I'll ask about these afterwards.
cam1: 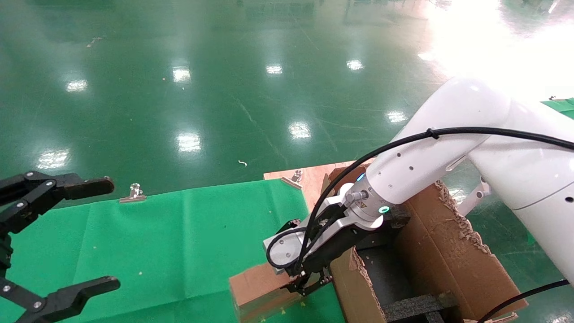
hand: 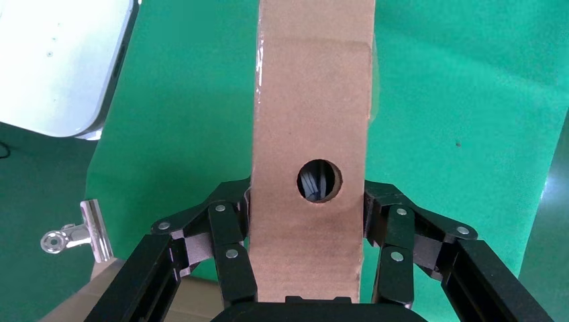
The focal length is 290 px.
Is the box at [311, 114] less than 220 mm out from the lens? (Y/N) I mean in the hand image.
Y
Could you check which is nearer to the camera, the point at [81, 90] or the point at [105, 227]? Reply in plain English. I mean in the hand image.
Comparing the point at [81, 90] with the point at [105, 227], the nearer to the camera is the point at [105, 227].
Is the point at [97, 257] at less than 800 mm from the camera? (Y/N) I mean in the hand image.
Y
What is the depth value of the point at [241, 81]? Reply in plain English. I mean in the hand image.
Seen from the camera, the point at [241, 81] lies at a depth of 359 mm.
